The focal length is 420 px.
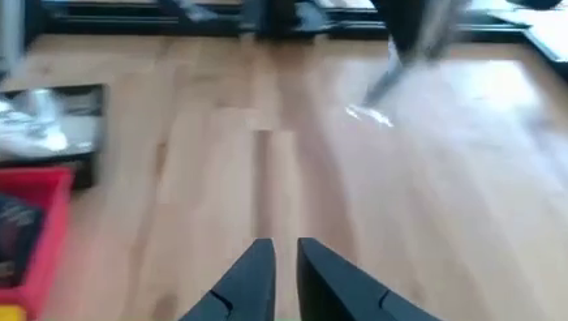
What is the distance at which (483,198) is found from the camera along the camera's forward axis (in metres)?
0.413

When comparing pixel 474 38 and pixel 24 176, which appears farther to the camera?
pixel 474 38

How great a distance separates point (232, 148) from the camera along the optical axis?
43.9 cm

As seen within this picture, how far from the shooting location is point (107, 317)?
29.0cm

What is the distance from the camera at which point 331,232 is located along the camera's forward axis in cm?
36.7

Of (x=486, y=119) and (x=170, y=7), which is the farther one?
(x=170, y=7)

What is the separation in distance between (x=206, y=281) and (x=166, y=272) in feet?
0.109

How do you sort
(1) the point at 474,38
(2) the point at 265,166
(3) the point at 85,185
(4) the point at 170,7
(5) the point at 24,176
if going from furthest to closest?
(1) the point at 474,38, (4) the point at 170,7, (2) the point at 265,166, (3) the point at 85,185, (5) the point at 24,176

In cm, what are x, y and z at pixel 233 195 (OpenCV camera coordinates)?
(-4.7, 3.2, 39.0)

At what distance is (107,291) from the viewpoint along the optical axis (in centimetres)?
30.4

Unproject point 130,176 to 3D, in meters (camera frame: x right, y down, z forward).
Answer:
(-0.148, 0.016, 0.396)

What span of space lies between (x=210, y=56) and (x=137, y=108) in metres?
0.144

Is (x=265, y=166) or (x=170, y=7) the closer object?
(x=265, y=166)

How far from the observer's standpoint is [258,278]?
0.078m

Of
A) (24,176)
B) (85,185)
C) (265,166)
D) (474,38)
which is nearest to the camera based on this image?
(24,176)

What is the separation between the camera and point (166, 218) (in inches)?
14.25

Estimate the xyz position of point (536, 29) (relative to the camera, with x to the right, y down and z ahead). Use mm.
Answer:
(372, -194, 660)

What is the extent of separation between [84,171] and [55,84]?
209mm

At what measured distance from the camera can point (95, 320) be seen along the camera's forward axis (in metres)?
0.287

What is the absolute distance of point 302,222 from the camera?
1.224 ft

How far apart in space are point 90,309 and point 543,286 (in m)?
0.352

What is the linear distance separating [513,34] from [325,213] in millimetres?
470
